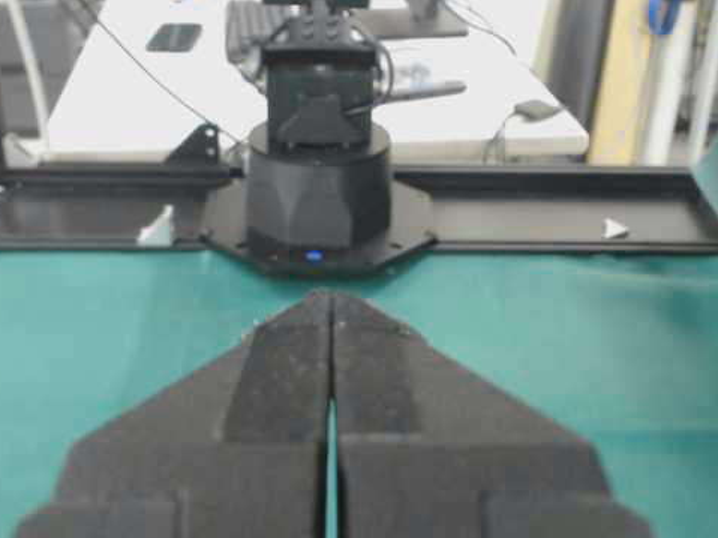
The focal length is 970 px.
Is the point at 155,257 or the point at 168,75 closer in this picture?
the point at 155,257

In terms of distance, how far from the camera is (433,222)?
89.0 centimetres

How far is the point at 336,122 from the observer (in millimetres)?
784

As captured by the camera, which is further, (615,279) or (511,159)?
(511,159)

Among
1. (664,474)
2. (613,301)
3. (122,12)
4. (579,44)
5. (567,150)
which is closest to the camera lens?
(664,474)

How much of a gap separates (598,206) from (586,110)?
77.73 inches

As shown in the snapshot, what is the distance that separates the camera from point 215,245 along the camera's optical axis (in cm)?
81.6

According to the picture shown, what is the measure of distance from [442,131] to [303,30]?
57.1 cm

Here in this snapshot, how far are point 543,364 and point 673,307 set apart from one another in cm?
14.3

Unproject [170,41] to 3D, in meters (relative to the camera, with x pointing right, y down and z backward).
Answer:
(-0.303, -0.365, -1.561)

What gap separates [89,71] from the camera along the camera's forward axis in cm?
144.0

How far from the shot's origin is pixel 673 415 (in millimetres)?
642

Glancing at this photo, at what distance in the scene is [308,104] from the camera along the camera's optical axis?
0.77 m

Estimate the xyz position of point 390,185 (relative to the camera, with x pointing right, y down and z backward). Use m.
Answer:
(0.027, -0.072, -0.842)

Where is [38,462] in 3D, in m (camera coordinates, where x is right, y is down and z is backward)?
(-0.192, 0.116, -0.577)

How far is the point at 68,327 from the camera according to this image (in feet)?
2.33

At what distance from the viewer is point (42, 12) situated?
11.202 ft

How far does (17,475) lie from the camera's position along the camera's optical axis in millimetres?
567

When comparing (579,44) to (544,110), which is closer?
(544,110)

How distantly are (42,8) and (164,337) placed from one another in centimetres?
302.9

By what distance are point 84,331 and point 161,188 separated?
26.6 cm

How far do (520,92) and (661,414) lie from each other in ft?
2.92

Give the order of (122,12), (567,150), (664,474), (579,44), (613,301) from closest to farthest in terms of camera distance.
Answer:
(664,474)
(613,301)
(567,150)
(122,12)
(579,44)
